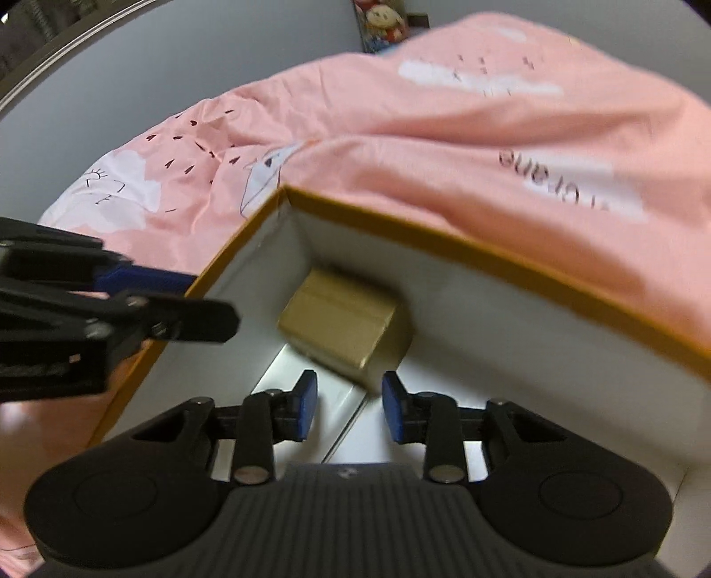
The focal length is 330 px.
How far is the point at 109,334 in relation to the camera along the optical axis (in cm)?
7.7

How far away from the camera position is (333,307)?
18.4cm

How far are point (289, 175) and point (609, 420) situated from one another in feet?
1.017

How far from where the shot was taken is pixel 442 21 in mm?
1240

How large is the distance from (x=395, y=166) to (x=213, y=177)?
229 mm

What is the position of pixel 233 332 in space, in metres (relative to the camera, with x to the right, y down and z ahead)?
(-0.050, 0.013, 0.136)

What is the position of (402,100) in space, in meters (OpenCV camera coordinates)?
(0.054, -0.212, 0.303)

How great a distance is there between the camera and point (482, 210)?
0.702 feet

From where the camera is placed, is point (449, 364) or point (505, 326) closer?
point (505, 326)

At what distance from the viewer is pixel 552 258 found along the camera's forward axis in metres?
0.193

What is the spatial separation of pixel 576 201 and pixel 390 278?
8.23 inches

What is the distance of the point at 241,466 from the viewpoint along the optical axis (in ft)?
0.200

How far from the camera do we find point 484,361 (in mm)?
185

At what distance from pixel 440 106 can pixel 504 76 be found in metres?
0.199

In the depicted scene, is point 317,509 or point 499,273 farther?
point 499,273

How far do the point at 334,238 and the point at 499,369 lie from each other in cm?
12.0

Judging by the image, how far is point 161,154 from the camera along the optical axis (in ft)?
1.160

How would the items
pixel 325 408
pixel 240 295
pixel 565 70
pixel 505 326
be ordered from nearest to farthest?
pixel 505 326 < pixel 240 295 < pixel 325 408 < pixel 565 70

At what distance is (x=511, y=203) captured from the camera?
20.5 centimetres

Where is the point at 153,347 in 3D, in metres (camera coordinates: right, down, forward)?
(-0.090, 0.021, 0.132)

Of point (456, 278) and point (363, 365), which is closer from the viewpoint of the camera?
point (456, 278)

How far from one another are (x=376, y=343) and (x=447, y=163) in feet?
0.545

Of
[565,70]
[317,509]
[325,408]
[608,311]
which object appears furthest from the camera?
[565,70]
